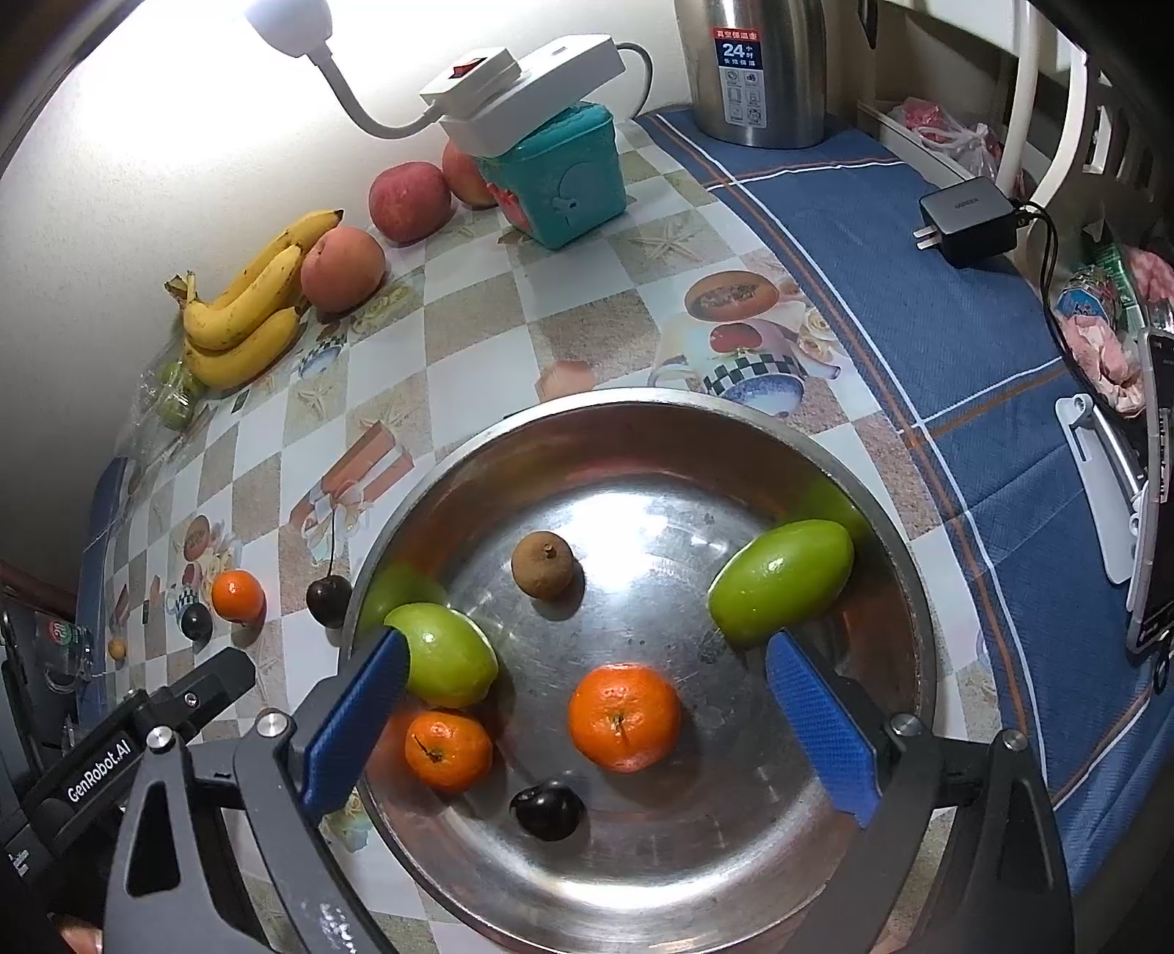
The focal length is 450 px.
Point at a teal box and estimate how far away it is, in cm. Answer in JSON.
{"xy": [560, 183], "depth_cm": 22.3}
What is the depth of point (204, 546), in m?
0.275
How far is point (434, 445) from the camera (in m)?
0.233
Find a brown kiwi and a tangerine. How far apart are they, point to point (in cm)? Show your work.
Brown kiwi: at (544, 561), depth: about 17.4 cm
Tangerine: at (625, 710), depth: about 13.6 cm
Difference in the image plane: about 5.4 cm
Depth difference = 17.4 - 13.6 = 3.8 cm
Straight-line distance = sqrt(difference in the image plane^2 + depth difference^2) = sqrt(5.4^2 + 3.8^2) = 6.6 cm
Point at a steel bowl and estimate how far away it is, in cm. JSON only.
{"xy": [703, 849], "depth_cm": 13.7}
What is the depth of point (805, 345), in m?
0.198
